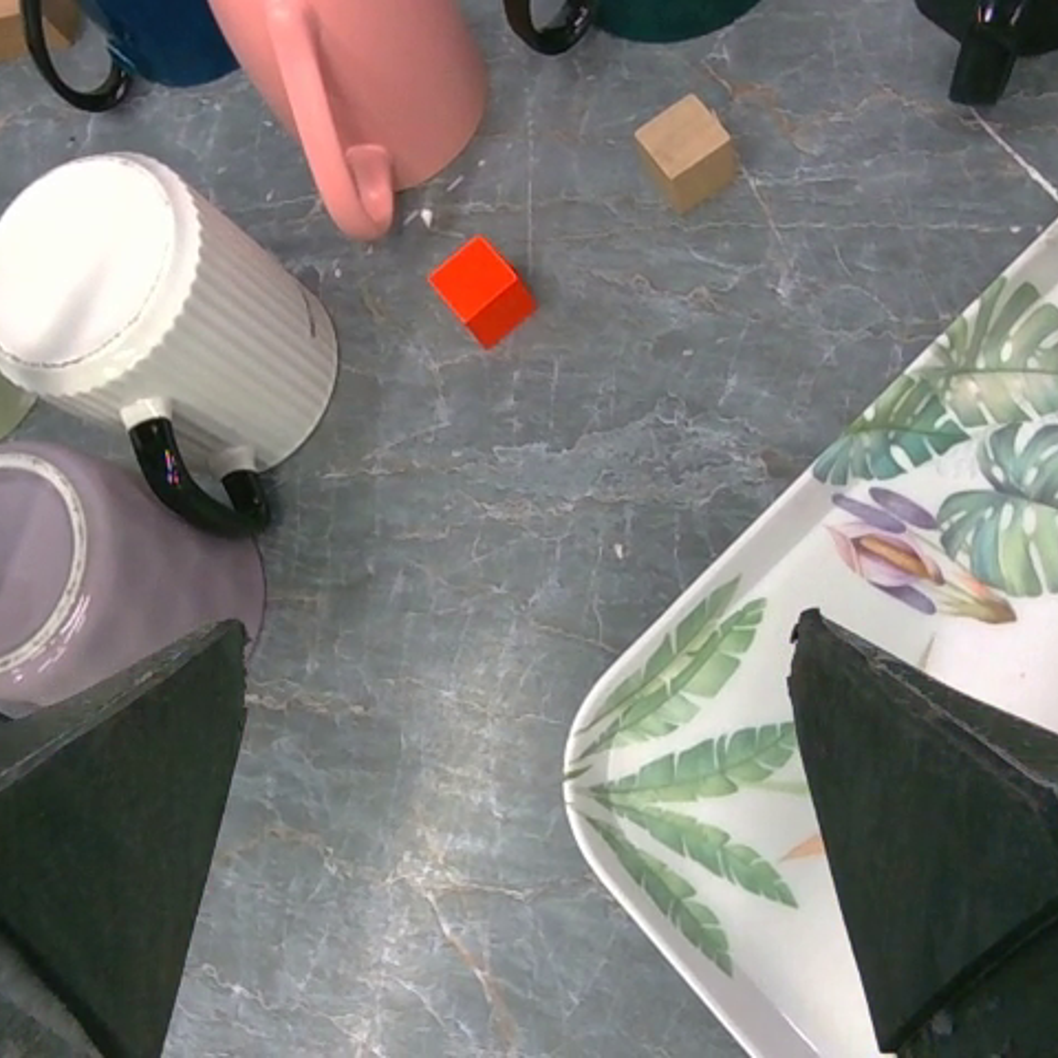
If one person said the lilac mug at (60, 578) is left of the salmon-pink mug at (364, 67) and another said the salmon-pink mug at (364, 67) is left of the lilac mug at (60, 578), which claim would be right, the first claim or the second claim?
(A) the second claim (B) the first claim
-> B
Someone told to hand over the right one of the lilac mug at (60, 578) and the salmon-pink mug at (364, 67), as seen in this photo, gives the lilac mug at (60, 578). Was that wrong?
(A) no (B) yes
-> B
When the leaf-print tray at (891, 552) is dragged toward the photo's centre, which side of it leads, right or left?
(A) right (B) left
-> B
